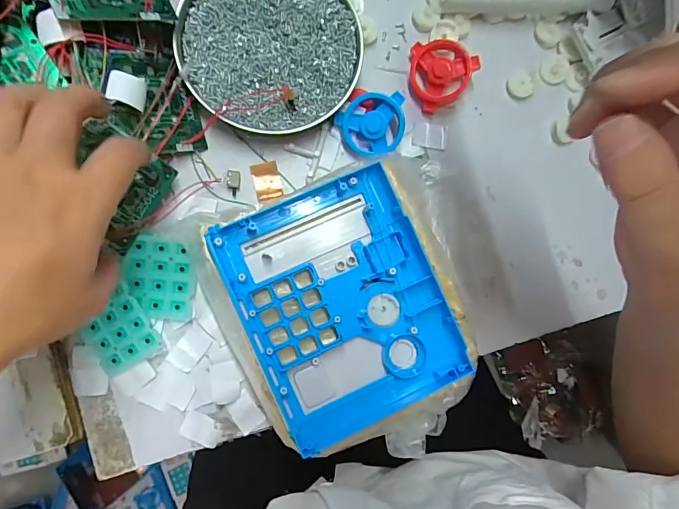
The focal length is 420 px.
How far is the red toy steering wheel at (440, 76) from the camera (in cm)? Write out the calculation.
Endpoints: (434, 39), (433, 114)
Real size ~ 6.1 cm
Size in the image = sqrt((434 - 433)**2 + (114 - 39)**2) = 75 px
Distance from the camera = focal length * real size / size in the image = 420 * 6.1 / 75 = 34.2 cm
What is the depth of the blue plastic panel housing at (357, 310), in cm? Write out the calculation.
Endpoints: (294, 194), (389, 433)
Real size ~ 18.0 cm
Size in the image = sqrt((389 - 294)**2 + (433 - 194)**2) = 257 px
Distance from the camera = focal length * real size / size in the image = 420 * 18.0 / 257 = 29.4 cm
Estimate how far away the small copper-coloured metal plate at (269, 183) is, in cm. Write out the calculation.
Endpoints: (262, 162), (272, 199)
Real size ~ 3.0 cm
Size in the image = sqrt((272 - 262)**2 + (199 - 162)**2) = 38 px
Distance from the camera = focal length * real size / size in the image = 420 * 3.0 / 38 = 33.2 cm
